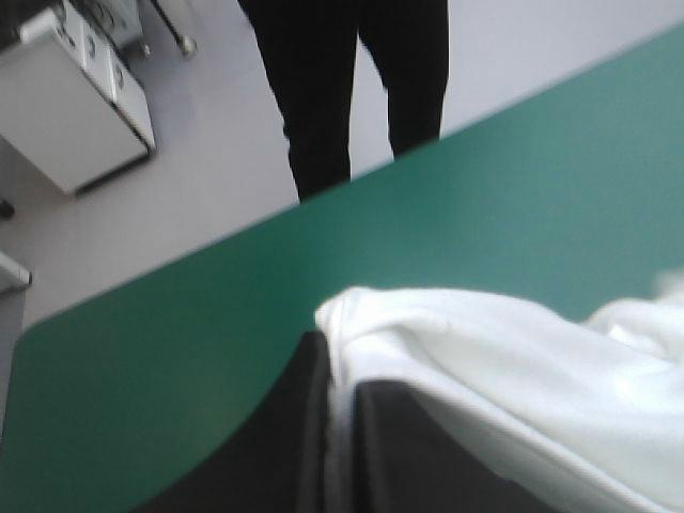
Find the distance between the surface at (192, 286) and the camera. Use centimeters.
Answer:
63.9 cm
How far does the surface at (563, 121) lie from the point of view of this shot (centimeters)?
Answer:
60.7 cm
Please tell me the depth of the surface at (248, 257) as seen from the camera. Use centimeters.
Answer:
63.8 cm
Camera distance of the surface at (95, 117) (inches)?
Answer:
78.3 in
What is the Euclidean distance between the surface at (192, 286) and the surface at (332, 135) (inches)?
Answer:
21.4 in
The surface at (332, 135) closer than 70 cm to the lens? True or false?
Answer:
false
